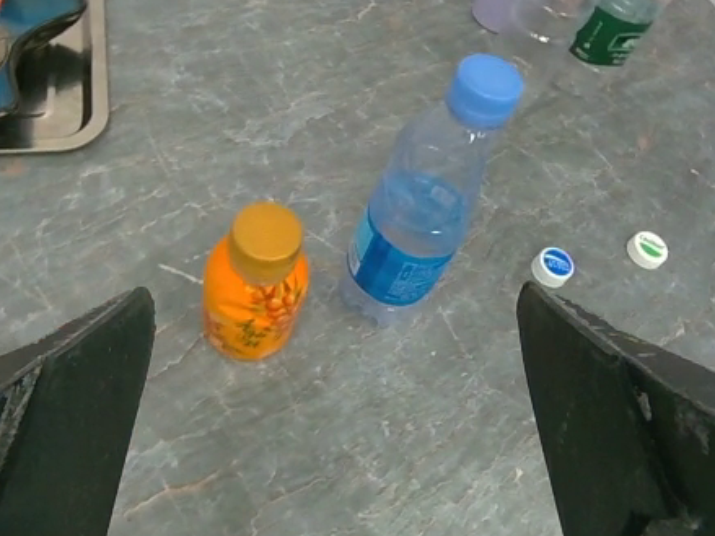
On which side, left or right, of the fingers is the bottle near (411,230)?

right

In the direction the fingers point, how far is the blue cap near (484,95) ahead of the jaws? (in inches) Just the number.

5.9

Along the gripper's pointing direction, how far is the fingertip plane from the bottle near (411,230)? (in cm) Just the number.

14.4

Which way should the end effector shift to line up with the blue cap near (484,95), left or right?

right

